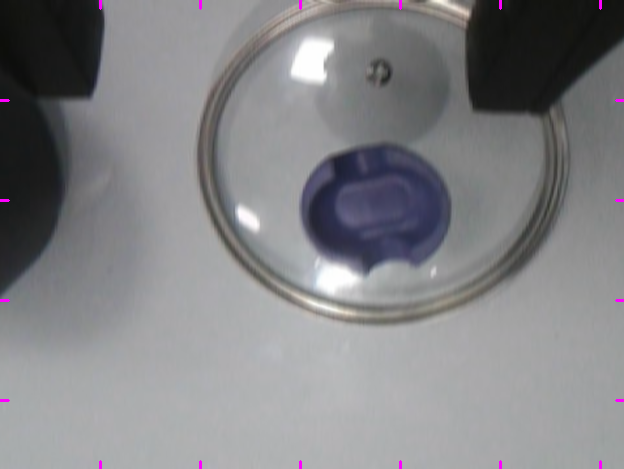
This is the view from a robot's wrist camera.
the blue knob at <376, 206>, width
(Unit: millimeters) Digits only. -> 60
